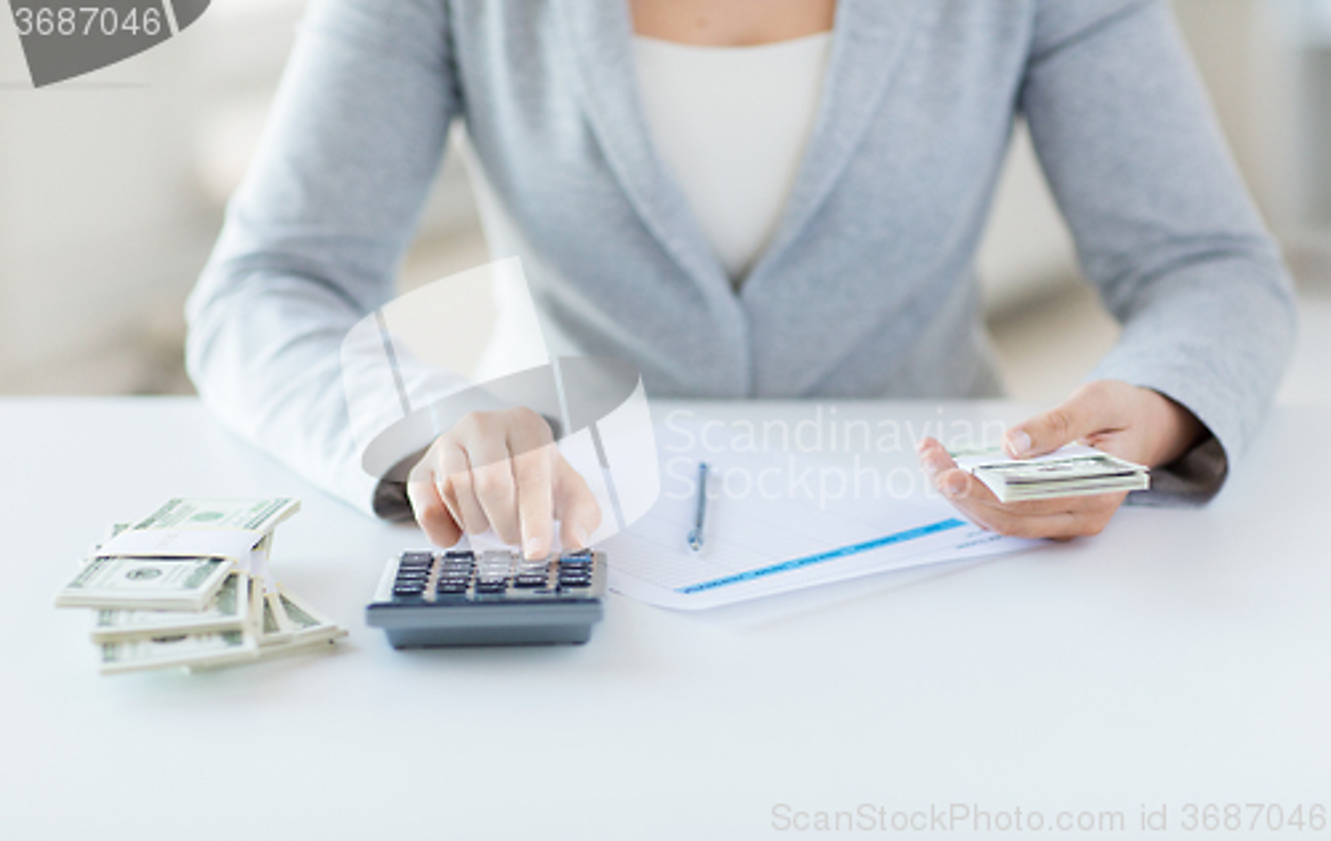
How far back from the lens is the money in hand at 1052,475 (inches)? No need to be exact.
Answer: 34 inches.
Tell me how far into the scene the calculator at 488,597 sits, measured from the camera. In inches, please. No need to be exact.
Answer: 31 inches.
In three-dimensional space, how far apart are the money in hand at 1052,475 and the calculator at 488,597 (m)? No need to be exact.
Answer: 0.32 meters.
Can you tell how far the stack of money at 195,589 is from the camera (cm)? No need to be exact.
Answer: 78 centimeters.
